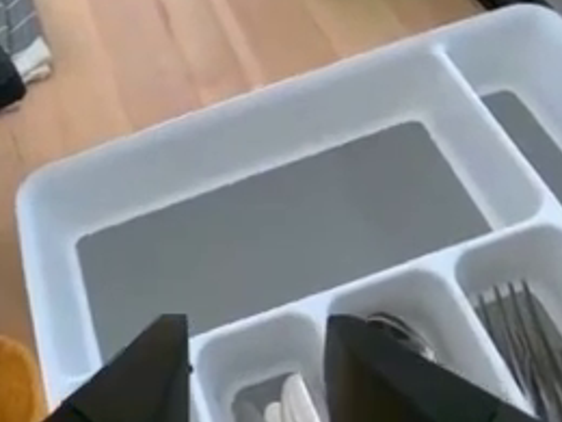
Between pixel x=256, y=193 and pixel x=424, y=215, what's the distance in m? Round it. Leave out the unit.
0.09
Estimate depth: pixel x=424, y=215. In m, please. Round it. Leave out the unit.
0.38
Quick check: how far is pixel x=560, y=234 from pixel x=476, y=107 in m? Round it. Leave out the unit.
0.08
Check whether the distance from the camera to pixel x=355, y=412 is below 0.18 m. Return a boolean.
True
